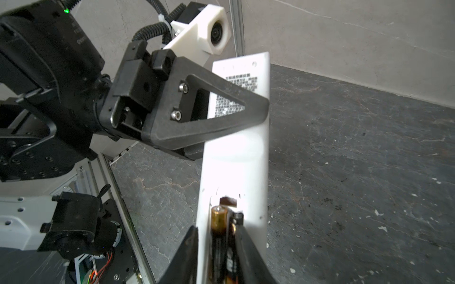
Fingertips to the battery located at (218, 220): how far? Answer: The distance separating the battery located at (218, 220) from the fingertips is 0.009 metres.
